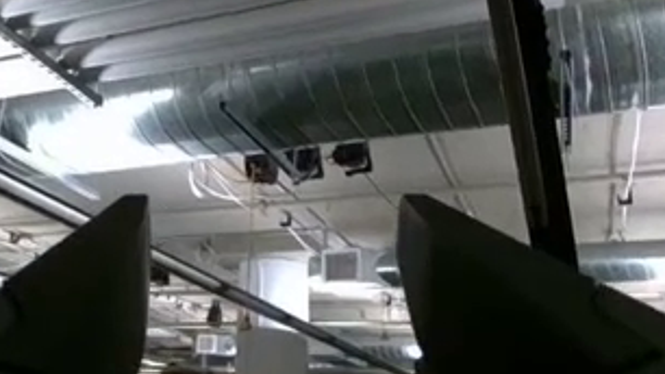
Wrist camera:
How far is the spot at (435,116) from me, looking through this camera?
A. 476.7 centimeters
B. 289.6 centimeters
B.
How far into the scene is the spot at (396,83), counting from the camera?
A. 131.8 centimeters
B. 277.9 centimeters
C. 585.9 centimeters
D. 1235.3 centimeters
B.
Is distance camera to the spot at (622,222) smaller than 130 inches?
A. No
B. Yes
A.
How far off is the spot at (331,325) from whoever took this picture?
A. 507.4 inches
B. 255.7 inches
B.
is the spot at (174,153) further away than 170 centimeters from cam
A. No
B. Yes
B.
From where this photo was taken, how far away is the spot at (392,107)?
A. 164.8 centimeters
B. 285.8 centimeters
B.
